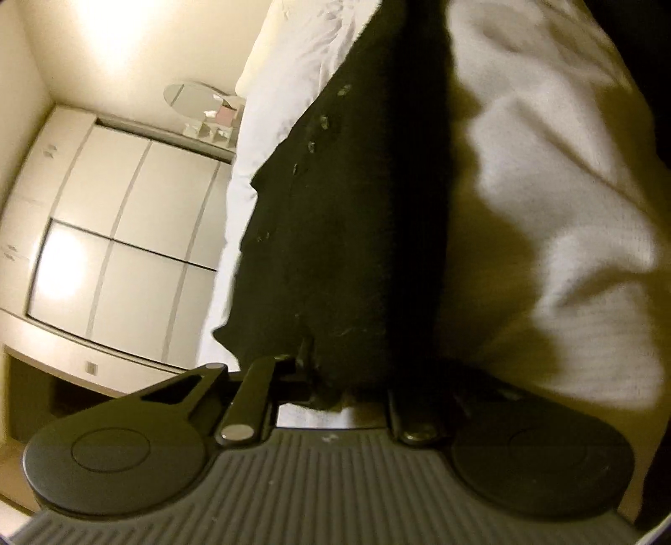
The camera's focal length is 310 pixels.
The range from the camera to pixel column 154, row 132 is 2.06 m.
Measured from the camera, pixel column 98, row 107 is 1.81 m away.
Pixel column 155, row 356 appears at a camera distance of 1.96 m.
Ranking pixel column 180, row 106 and pixel column 114, row 53 by depth, the farther comes out as pixel column 180, row 106.
As the crow flies, pixel column 127, row 80 to pixel column 124, row 148 is 0.60 m.
